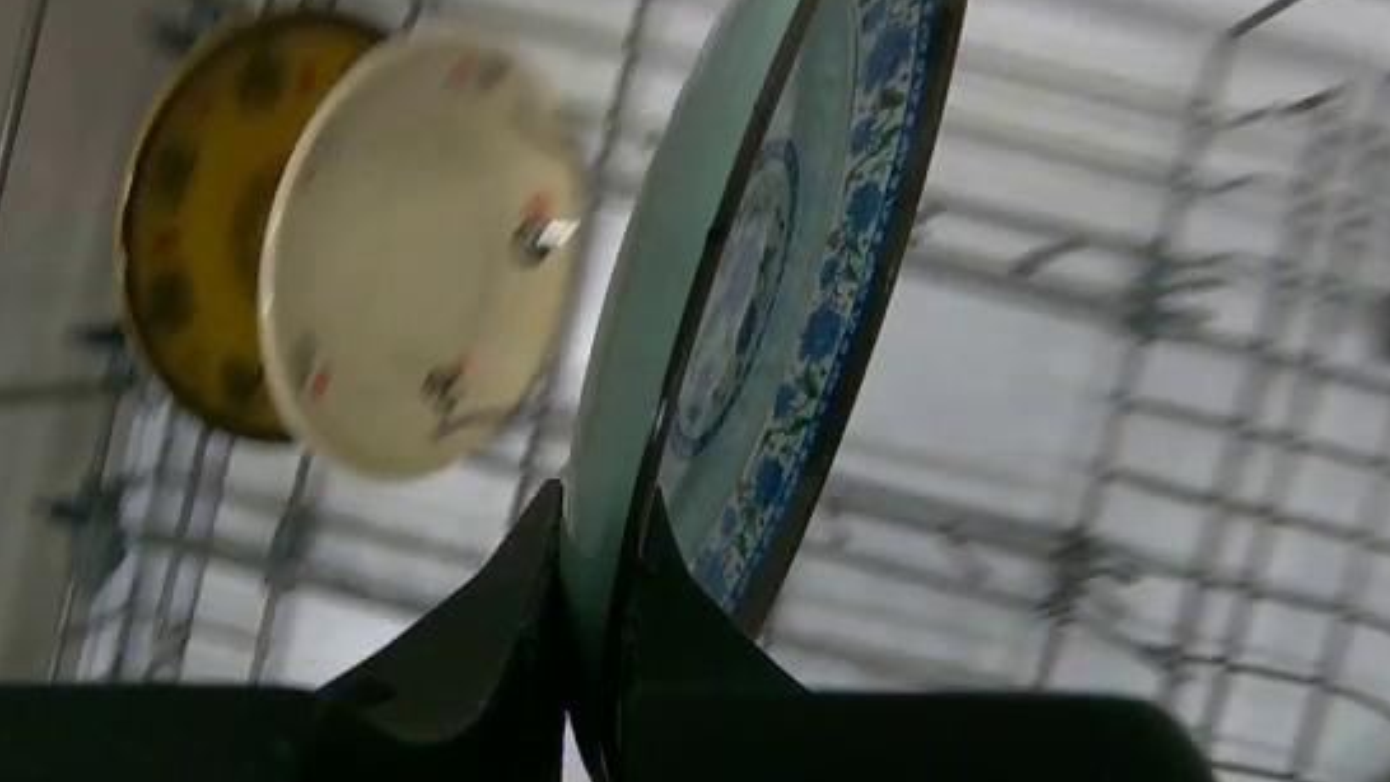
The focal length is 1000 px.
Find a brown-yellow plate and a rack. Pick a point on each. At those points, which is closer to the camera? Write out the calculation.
Brown-yellow plate: pixel (184, 273), depth ≈ 30.7 cm
Rack: pixel (1202, 401), depth ≈ 41.3 cm
Compare the depths: 30.7 < 41.3
Closer: brown-yellow plate
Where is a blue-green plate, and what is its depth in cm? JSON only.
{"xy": [808, 248], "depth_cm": 20.1}
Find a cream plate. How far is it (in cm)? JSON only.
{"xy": [413, 248], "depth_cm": 34.1}
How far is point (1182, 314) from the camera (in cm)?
40.9
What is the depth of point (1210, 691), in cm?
41.9
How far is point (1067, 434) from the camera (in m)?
0.414
